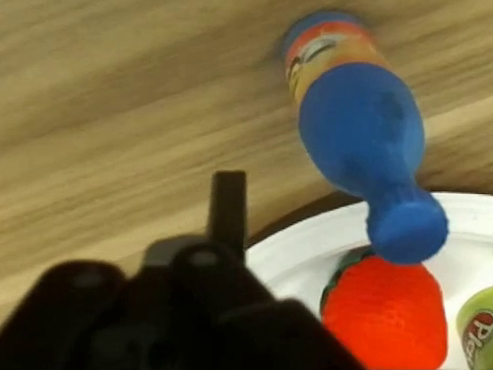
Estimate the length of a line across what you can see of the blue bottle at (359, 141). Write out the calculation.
True size ~ 3.0 cm
Opposite edges: (314, 164), (418, 112)
Size in pixels = sqrt((418 - 314)**2 + (164 - 112)**2) = 116 px
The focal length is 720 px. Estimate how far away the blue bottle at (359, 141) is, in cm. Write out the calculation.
Distance = focal length * true size / size in pixels = 720 * 3.0 / 116 = 18.6 cm
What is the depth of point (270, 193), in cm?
27.6
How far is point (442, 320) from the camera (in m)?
0.262
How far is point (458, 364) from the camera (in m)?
0.318
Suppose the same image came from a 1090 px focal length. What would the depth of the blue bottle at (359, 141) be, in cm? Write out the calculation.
Distance = focal length * true size / size in pixels = 1090 * 3.0 / 116 = 28.2 cm
